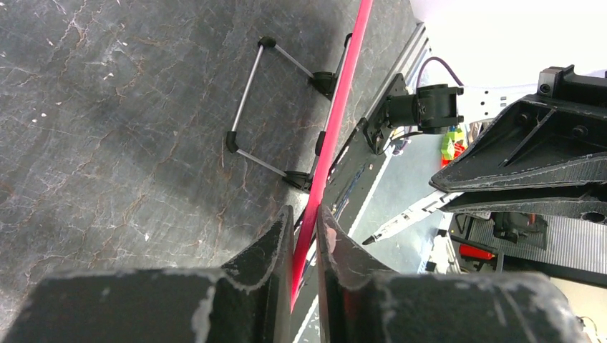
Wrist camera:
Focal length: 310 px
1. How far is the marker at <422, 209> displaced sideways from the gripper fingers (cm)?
Roughly 6.8 centimetres right for the marker at <422, 209>.
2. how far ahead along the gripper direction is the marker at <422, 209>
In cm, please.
Roughly 1.6 centimetres.
